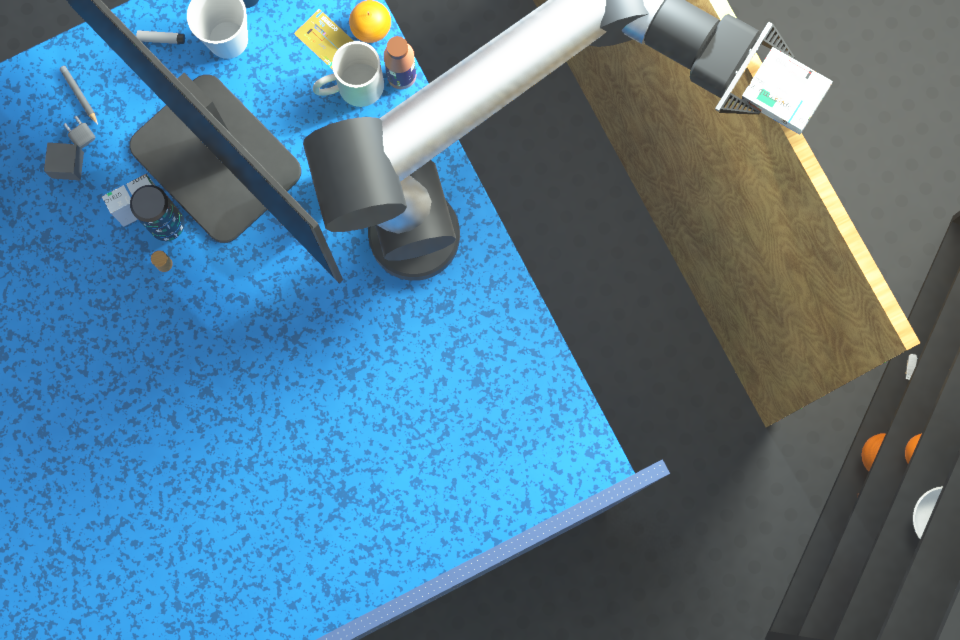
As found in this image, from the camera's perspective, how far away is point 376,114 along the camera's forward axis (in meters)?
2.369

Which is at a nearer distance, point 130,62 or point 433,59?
point 130,62

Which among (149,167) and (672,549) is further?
(672,549)

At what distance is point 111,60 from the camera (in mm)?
2382

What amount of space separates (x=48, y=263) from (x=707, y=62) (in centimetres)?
99.6

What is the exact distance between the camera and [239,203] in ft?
7.664

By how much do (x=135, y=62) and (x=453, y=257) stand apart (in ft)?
1.734

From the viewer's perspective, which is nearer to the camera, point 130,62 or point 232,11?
point 130,62

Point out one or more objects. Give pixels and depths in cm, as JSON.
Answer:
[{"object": "cup", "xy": [219, 25], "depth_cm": 238.7}, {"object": "card", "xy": [322, 36], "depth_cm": 238.7}]

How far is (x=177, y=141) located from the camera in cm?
235.1

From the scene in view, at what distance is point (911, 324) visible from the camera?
3086 mm

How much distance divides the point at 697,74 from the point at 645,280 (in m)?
1.094

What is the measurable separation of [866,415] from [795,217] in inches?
36.61

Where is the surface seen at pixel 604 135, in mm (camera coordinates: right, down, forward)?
(247, -366, 3165)

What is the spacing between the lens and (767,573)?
9.923ft

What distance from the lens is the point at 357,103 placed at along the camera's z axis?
235.5 centimetres

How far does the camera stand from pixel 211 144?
214.6cm

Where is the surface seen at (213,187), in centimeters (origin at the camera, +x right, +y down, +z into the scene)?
(-39.1, -19.4, 234.0)
